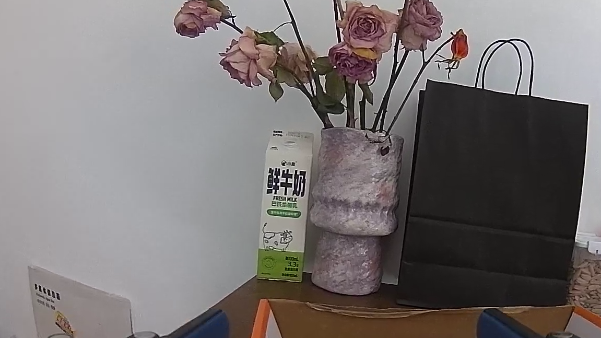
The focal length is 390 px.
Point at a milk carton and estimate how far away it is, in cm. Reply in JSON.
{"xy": [288, 161], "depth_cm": 57.9}
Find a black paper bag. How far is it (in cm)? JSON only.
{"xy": [497, 169], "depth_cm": 52.8}
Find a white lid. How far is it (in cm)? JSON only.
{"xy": [596, 244], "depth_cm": 50.2}
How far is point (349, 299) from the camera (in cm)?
55.8
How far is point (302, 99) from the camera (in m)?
0.659
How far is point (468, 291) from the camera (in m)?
0.541
